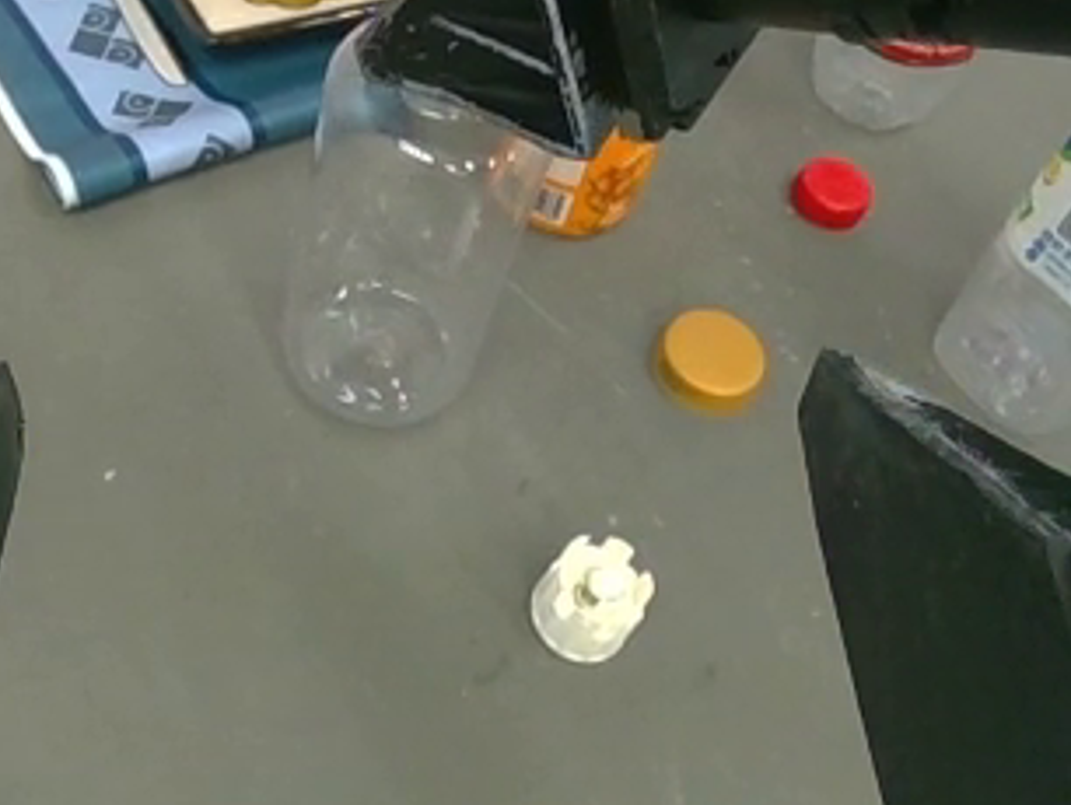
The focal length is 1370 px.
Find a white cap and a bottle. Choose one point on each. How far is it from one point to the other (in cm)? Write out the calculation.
White cap: pixel (593, 600), depth: about 42.2 cm
Bottle: pixel (421, 204), depth: about 38.5 cm
Offset across the image: about 13.3 cm
Depth offset = 42.2 - 38.5 = 3.7 cm
Distance = sqrt(offset across the image^2 + depth offset^2) = sqrt(13.3^2 + 3.7^2) = 13.8 cm
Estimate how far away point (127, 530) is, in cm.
43.8
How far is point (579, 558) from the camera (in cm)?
42.9
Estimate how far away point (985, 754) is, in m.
0.10
